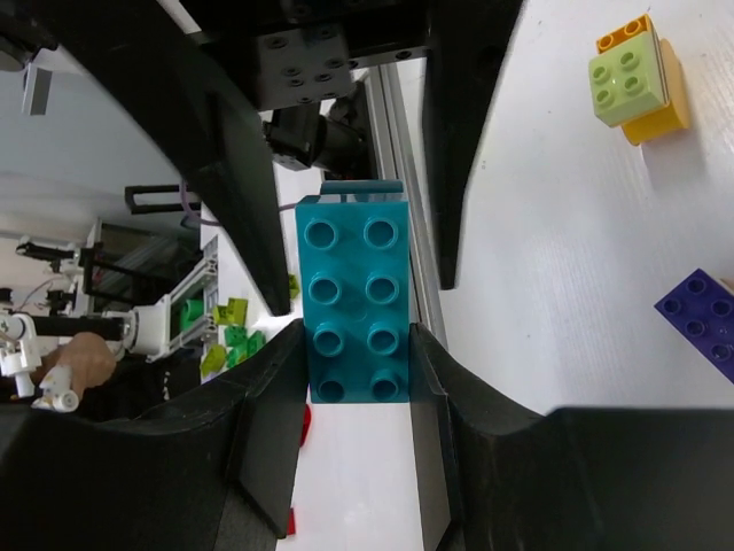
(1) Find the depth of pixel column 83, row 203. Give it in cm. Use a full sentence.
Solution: Pixel column 83, row 203 sits 266.6 cm from the camera.
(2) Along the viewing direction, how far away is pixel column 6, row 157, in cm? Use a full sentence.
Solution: The distance between the lens and pixel column 6, row 157 is 229.2 cm.
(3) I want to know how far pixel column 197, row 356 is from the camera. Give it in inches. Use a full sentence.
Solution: The depth of pixel column 197, row 356 is 37.3 in.
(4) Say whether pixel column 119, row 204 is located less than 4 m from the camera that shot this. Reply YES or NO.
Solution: YES
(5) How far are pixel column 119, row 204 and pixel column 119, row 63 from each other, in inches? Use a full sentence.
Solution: The distance from pixel column 119, row 204 to pixel column 119, row 63 is 120.6 in.
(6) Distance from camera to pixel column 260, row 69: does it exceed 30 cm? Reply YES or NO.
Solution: NO
